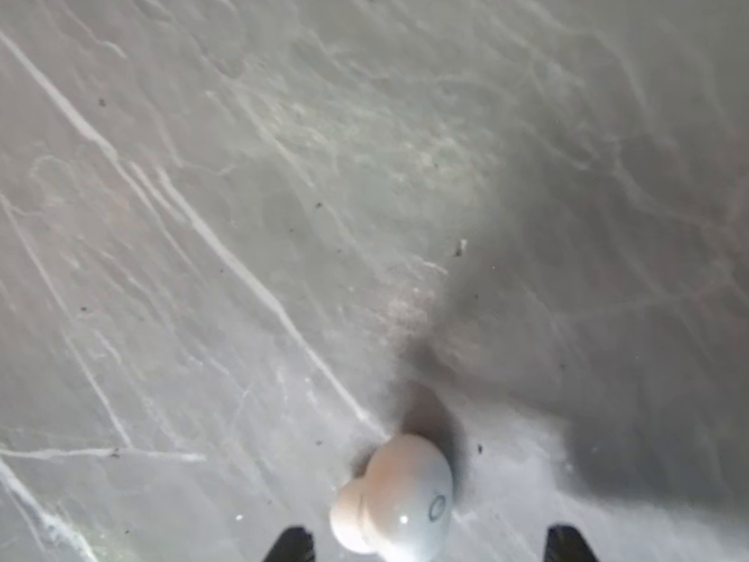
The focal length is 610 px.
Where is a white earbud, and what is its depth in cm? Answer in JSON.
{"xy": [391, 511], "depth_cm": 10.2}
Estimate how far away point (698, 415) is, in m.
0.09
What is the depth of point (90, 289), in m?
0.13
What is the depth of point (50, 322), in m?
0.14
